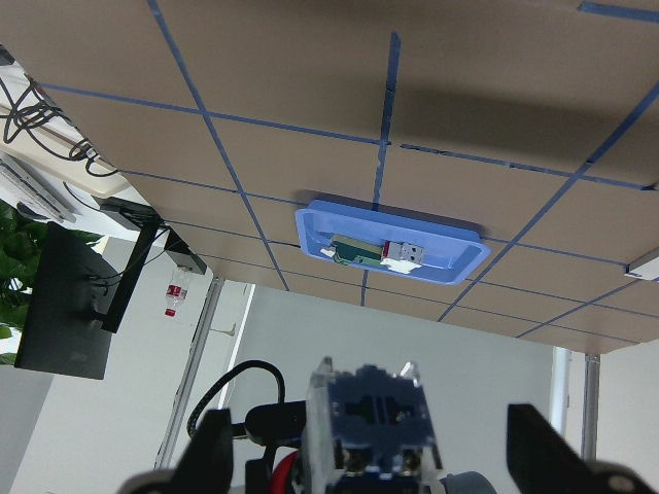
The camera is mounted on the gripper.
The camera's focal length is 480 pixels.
Estimate the camera's range to pixel (275, 144). Use a full sentence.
The photo places pixel (275, 144) at a depth of 26.1 inches.
Does the camera see pixel (355, 141) at a greater distance than pixel (361, 242)? (Y/N)
N
Tell me how far into the scene pixel (435, 95) sits, measured from the camera. Use a full sentence.
The distance from the camera to pixel (435, 95) is 19.6 inches.
Who is nearer to the camera, pixel (495, 76) or pixel (85, 92)? Use a full sentence.
In the depth comparison of pixel (495, 76) and pixel (85, 92), the closer one is pixel (495, 76).
Looking at this photo, what's the depth of pixel (503, 206)? Use a full sentence.
In this image, the depth of pixel (503, 206) is roughly 27.3 inches.
